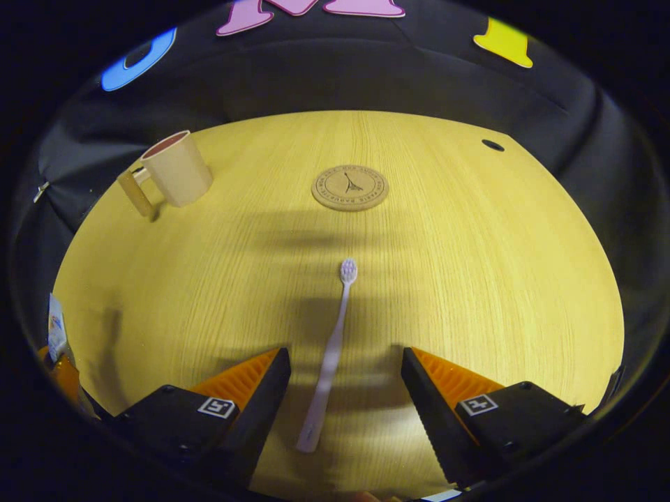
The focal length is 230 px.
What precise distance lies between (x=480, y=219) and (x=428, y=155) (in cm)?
15.5

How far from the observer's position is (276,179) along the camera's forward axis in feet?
0.914

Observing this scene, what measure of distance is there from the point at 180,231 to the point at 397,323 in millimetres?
274

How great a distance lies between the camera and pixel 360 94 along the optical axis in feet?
1.269

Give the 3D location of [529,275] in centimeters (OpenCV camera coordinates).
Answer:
(21.5, 2.9, 17.8)

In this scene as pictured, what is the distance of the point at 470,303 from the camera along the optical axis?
0.556ft

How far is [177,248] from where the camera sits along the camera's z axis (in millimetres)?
221

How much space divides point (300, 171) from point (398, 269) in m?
0.196

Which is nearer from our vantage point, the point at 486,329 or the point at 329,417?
the point at 329,417

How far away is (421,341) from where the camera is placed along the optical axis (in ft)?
0.509

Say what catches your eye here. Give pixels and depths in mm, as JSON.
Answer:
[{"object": "yellow desktop", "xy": [481, 279], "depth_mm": 182}]

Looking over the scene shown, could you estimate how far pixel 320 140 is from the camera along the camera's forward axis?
1.109 feet

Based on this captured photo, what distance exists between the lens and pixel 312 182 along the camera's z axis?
0.885ft

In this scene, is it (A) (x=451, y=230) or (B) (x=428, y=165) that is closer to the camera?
(A) (x=451, y=230)

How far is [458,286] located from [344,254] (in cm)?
11.1

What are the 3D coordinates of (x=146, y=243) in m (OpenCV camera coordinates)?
(-0.263, -0.014, 0.230)

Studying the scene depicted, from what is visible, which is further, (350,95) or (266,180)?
(350,95)

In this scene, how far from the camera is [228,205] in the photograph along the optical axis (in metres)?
0.256
